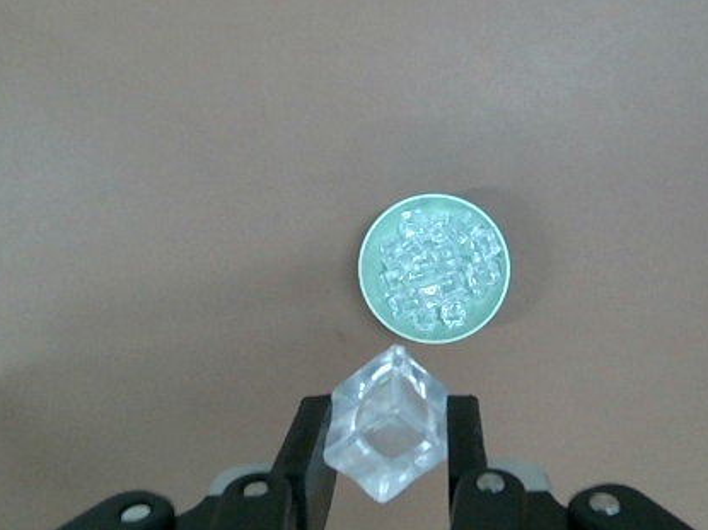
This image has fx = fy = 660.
1. Where along the depth axis is the green bowl at pixel 480,312, counting from the camera? Use cm.
59.6
2. For a 9 centimeters opening, is the green bowl at pixel 480,312 narrow enough? Return a boolean.
false
